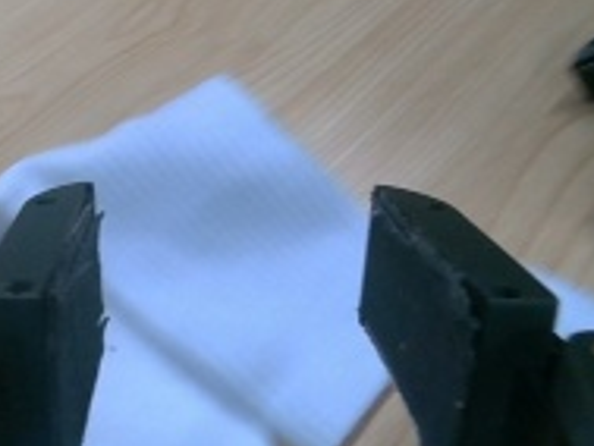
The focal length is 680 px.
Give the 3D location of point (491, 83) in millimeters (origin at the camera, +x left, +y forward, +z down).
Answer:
(-69, 265, -50)

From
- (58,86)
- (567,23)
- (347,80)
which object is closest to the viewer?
(58,86)

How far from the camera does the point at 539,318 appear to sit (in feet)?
0.265

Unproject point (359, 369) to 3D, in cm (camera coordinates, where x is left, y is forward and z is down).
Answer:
(-1.6, 18.8, 4.0)

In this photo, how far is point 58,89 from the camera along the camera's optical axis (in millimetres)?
232

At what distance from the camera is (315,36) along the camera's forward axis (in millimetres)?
266

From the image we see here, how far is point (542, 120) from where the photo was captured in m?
0.258

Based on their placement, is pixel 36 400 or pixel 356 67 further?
pixel 356 67

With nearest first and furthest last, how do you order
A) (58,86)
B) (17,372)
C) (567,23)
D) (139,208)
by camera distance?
(17,372), (139,208), (58,86), (567,23)

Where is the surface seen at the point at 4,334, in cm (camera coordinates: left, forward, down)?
(3.4, 7.4, 1.3)

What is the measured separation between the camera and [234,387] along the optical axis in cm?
18.3

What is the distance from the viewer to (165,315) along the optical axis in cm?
19.2

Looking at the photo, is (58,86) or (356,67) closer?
(58,86)

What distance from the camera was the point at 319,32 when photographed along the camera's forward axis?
0.875ft

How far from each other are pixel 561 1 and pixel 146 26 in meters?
0.167

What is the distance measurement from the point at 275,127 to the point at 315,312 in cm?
7.1

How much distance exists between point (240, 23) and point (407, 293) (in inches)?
7.45

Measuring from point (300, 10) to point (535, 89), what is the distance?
0.091 meters

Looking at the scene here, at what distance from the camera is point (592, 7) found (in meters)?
0.297

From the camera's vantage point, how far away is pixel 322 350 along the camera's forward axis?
0.187 metres

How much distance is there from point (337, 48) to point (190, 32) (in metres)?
0.055

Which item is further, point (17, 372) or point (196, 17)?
point (196, 17)
